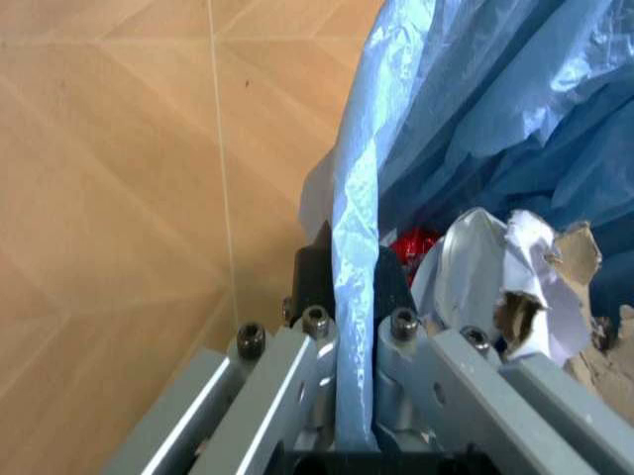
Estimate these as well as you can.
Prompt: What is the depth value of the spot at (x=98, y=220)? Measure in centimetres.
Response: 42.7cm

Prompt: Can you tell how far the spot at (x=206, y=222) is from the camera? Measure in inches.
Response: 17.9in

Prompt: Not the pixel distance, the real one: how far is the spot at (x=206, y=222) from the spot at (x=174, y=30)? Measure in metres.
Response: 0.317m

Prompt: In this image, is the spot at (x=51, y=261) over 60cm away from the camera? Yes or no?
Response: No

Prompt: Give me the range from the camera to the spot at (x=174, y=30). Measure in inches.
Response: 23.1in

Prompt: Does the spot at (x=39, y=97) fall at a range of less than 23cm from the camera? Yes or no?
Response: No

